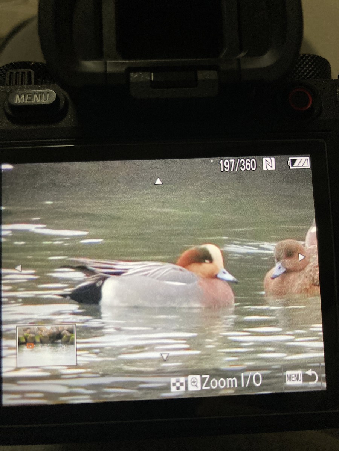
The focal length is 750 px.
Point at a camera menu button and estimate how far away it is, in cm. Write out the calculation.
Location: (34, 104)
Opposite edges: (5, 105), (64, 103)
Apparent size = sqrt((64 - 5)**2 + (105 - 103)**2) = 59 px
Physical size ~ 1.4 cm
Depth = focal length * physical size / apparent size = 750 * 1.4 / 59 = 17.8 cm
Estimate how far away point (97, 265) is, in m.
0.17
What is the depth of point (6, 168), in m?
0.17
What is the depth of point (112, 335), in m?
0.17
